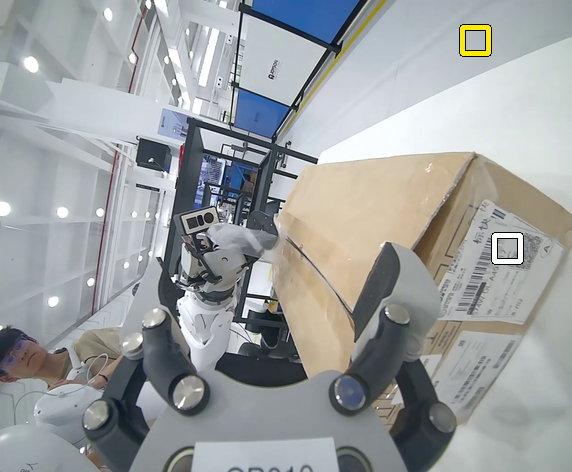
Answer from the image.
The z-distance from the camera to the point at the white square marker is 13.7 cm.
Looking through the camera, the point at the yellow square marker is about 84.6 cm away.
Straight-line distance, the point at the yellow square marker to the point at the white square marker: 137.5 cm.
